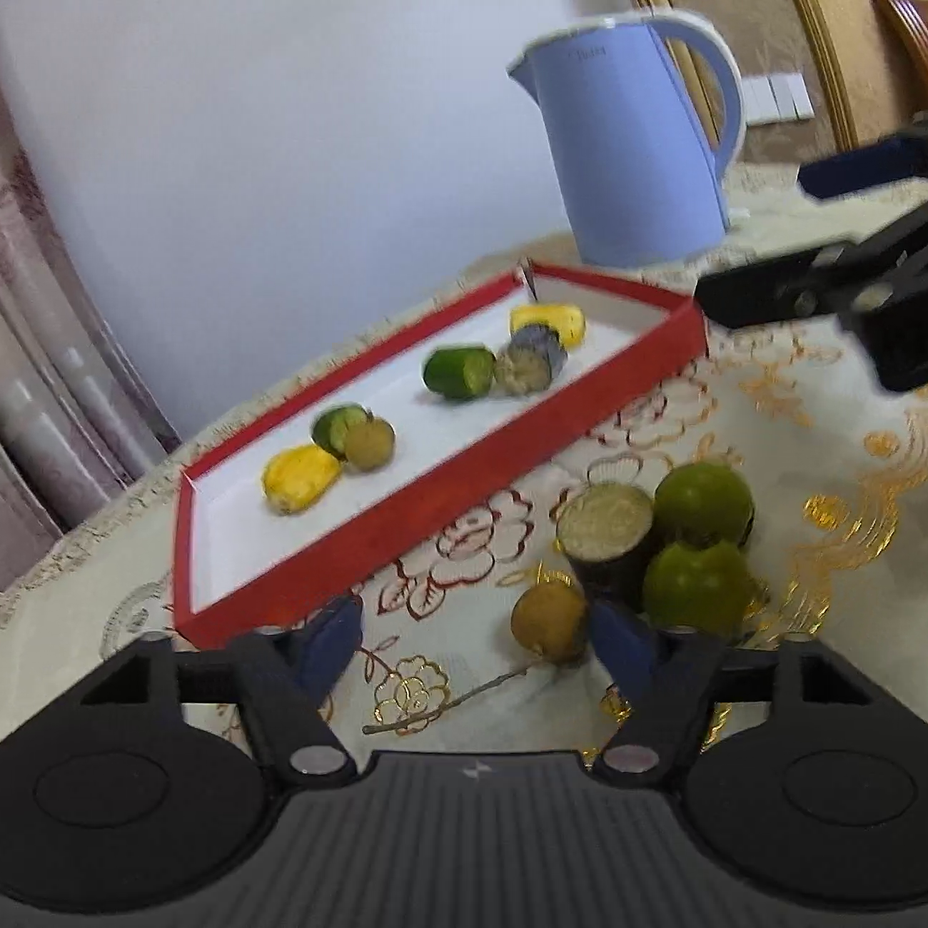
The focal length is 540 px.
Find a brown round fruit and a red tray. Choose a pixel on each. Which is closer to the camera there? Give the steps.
Brown round fruit: pixel (549, 622), depth: about 16.2 cm
Red tray: pixel (452, 493), depth: about 23.7 cm
Compare the depths: 16.2 < 23.7
Closer to the camera: brown round fruit
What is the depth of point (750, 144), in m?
0.756
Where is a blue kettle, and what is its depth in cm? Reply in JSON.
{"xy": [631, 143], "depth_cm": 37.1}
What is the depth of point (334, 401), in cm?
37.8
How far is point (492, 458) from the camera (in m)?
0.239
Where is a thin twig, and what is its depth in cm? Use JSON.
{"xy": [449, 705], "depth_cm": 17.1}
